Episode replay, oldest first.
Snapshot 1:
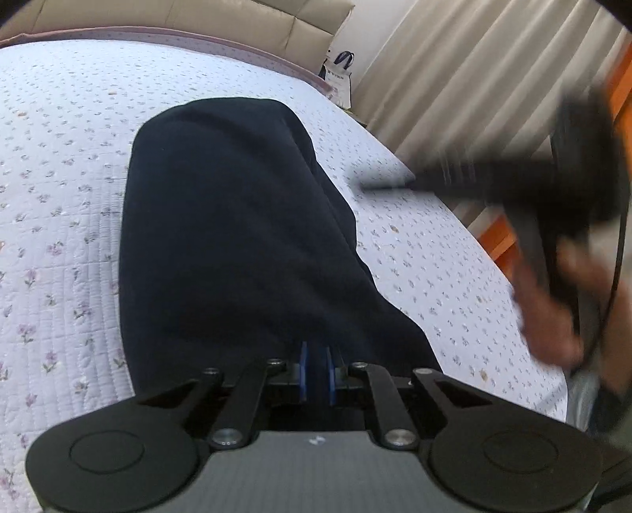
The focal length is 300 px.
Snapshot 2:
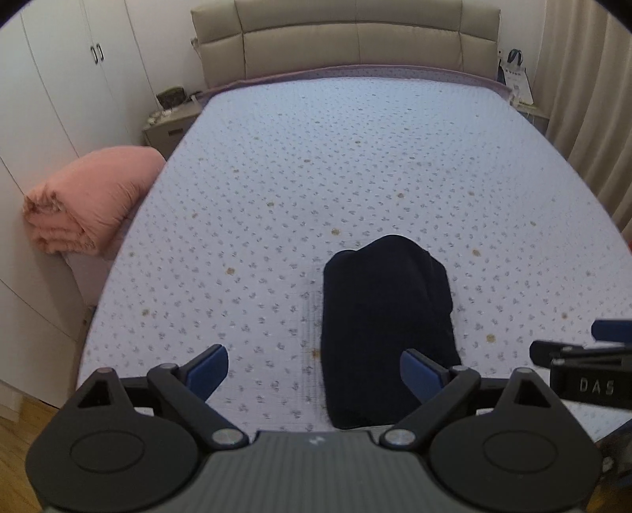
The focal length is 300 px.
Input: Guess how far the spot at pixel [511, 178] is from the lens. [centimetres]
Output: 83.1 cm
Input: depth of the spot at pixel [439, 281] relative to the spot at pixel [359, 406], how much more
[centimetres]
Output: 13.4 cm
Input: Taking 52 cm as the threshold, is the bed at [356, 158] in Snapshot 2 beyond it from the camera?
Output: Yes
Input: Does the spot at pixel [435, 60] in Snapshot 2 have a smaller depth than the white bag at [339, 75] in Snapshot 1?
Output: Yes
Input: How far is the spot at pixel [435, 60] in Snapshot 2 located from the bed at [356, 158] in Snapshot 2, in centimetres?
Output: 131.3 cm
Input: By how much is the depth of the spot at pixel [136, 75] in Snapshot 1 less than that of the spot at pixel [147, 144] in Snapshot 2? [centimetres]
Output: 113.6 cm
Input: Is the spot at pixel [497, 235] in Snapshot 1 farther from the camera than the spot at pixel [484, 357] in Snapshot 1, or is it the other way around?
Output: The spot at pixel [497, 235] in Snapshot 1
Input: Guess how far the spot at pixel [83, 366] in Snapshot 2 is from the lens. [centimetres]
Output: 52.9 cm
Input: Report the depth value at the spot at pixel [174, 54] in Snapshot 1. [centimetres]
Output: 80.9 cm
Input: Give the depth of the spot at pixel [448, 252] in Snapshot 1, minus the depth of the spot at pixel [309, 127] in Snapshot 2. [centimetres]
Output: -50.7 cm
